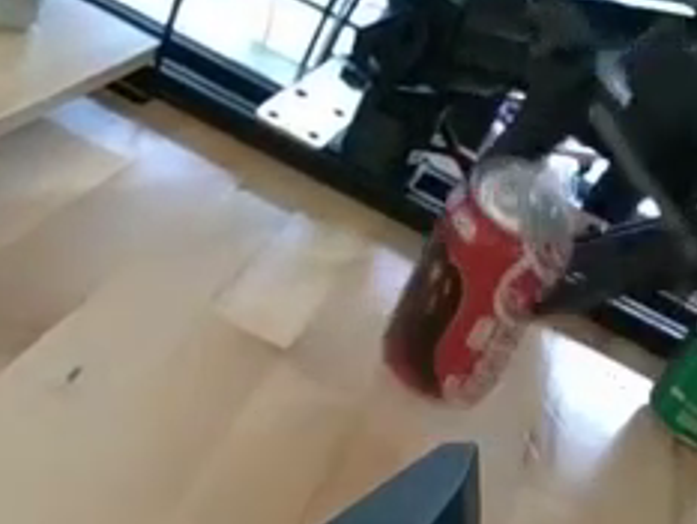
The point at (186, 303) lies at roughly 0.54 meters from the camera.
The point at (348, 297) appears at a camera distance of 0.60 meters.
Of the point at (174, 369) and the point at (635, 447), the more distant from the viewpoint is the point at (635, 447).
